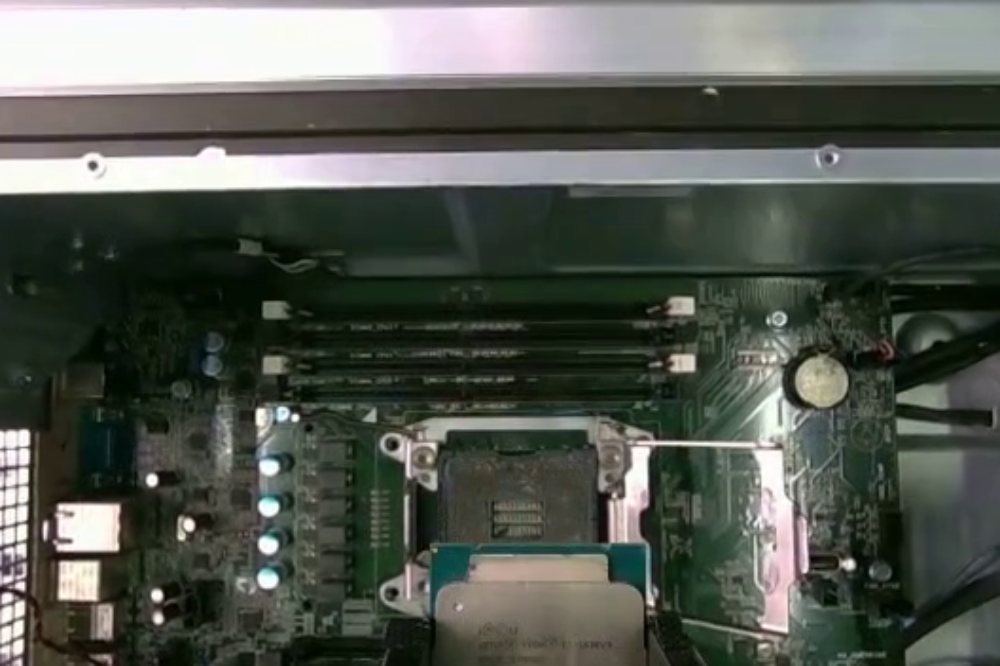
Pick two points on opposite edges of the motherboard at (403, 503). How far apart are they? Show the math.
True size: about 30.0 cm
Edges: (69, 501), (898, 506)
Size in pixels = sqrt((898 - 69)^2 + (506 - 501)^2) = 829 px
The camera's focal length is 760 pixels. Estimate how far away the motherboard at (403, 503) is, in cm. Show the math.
Distance = focal length * true size / size in pixels = 760 * 30.0 / 829 = 27.5 cm
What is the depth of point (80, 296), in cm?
23.3
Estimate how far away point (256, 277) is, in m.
0.287
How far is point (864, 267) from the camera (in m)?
0.272
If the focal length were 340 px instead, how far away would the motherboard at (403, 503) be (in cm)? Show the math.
Distance = focal length * true size / size in pixels = 340 * 30.0 / 829 = 12.3 cm
